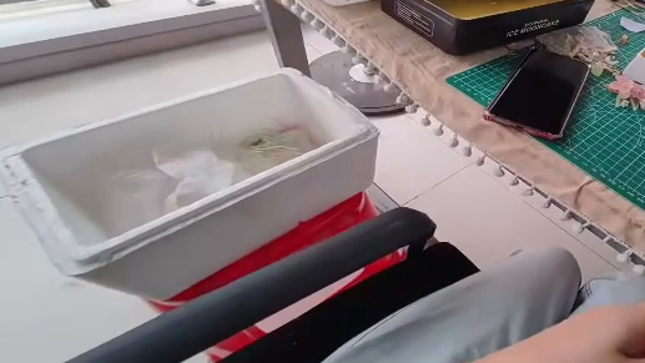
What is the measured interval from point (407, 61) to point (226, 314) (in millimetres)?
332

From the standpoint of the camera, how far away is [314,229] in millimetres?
619

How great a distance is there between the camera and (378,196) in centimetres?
93.6

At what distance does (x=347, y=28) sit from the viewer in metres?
0.454

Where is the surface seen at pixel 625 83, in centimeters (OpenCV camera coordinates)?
(31.2, -12.9, 33.1)

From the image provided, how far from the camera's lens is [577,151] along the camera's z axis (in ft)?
1.011

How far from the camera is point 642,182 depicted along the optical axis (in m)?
0.284

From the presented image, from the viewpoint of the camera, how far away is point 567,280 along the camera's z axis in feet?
1.555

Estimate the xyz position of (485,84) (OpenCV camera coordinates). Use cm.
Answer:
(15.6, -12.7, 36.7)

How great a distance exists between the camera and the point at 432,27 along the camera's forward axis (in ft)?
1.269

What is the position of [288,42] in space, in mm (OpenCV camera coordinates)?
(-67, -322, 720)

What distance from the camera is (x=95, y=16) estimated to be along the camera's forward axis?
5.147ft

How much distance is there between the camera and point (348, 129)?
50.6 cm
